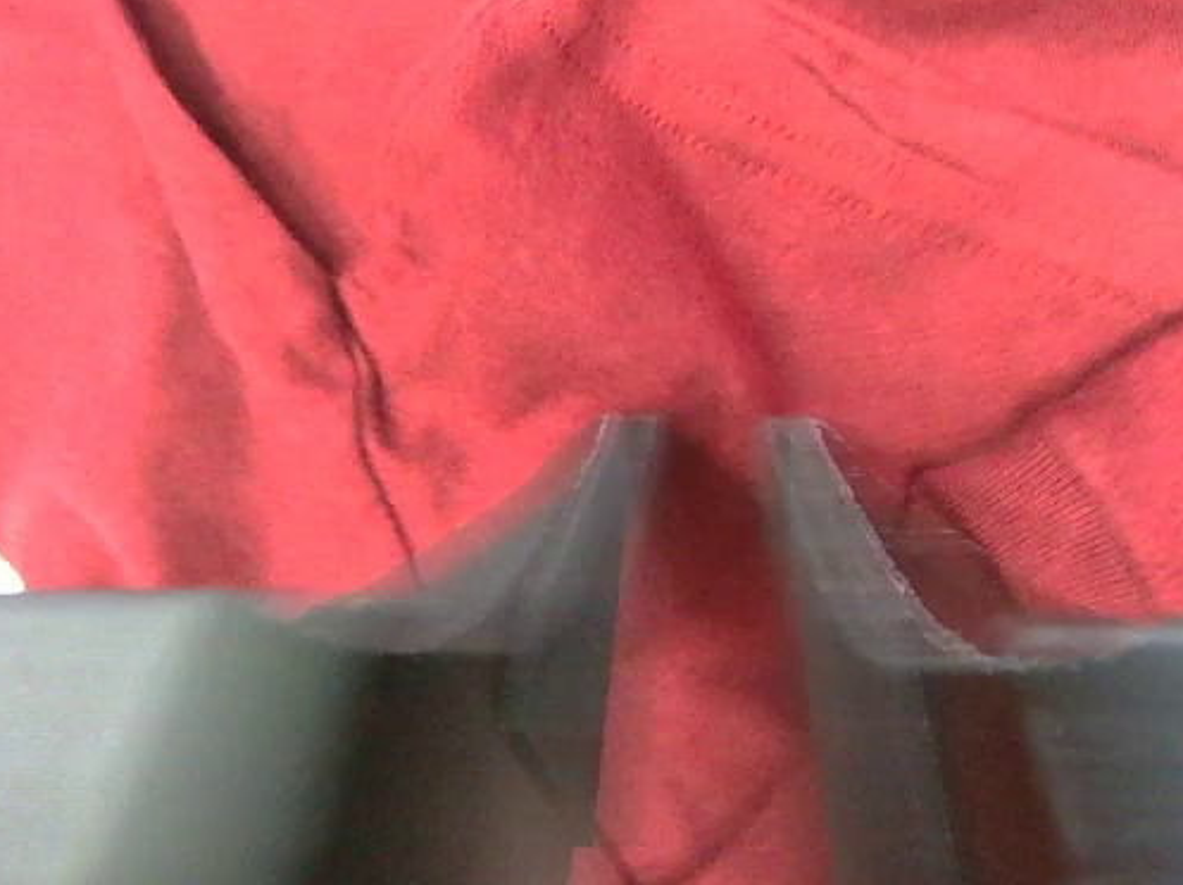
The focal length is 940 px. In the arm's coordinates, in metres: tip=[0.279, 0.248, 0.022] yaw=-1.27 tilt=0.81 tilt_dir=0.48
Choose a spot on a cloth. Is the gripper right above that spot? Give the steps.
Cloth: pixel (972, 105)
Where the gripper would land: (707, 439)
Error right in the picture ≈ 0.040 m
Error up in the picture ≈ 0.052 m
Picture right, in the arm's axes = (cos(yaw), sin(yaw)) = (cos(-1.27), sin(-1.27)) = (0.296, -0.955)
Picture up, in the arm's axes = (-sin(yaw), cos(yaw)) = (0.955, 0.296)
Move = error right * picture right + error up * picture up = 0.040 * (0.296, -0.955) + 0.052 * (0.955, 0.296) = (0.061, -0.023) m
New position = tip + move = (0.279, 0.248) + (0.061, -0.023) = (0.340, 0.225) m
Length of the move = sqrt(0.061^2 + (-0.023)^2) = 0.065 m
Lined up (within 0.02 m)? 0.065 >= 0.02, so no
